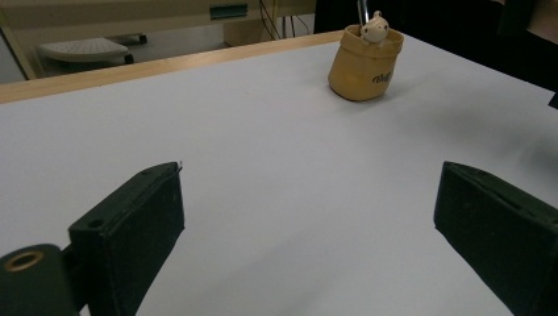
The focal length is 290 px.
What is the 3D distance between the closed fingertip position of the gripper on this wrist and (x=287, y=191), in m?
0.135

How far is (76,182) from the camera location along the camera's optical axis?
234mm

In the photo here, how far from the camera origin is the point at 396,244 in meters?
0.216

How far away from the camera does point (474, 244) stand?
0.080 meters

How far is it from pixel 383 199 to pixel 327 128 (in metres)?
0.109

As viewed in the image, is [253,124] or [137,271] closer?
[137,271]

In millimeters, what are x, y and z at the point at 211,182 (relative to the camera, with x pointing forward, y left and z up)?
(247, 59, -21)

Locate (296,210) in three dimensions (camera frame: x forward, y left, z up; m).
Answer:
(0.233, -0.014, -0.042)

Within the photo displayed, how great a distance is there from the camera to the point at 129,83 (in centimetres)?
36.1

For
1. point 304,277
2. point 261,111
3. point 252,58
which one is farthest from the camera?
point 252,58

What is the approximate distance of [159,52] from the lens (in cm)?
188.1

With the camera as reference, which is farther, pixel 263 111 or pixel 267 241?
pixel 263 111

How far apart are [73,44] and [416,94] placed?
6.073 feet

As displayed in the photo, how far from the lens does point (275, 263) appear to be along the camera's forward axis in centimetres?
19.5

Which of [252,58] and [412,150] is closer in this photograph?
[412,150]

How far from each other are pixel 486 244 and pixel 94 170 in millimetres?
274

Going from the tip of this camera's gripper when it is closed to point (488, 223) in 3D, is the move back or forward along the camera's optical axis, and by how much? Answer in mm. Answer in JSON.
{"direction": "back", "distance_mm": 39}

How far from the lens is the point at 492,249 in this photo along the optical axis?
0.242 feet

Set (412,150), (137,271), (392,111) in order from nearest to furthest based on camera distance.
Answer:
1. (137,271)
2. (412,150)
3. (392,111)

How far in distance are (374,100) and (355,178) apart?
0.533 feet

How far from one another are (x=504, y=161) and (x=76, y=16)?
144.8 centimetres

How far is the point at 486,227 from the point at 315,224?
0.154 meters

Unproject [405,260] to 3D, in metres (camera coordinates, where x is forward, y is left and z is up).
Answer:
(0.206, -0.092, -0.074)

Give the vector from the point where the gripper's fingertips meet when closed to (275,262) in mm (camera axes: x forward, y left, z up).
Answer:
(83, 12, -65)

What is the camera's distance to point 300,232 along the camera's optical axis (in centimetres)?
21.7

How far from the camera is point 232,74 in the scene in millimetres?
405

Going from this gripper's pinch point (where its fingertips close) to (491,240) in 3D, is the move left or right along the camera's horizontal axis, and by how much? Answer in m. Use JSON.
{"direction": "right", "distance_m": 0.046}
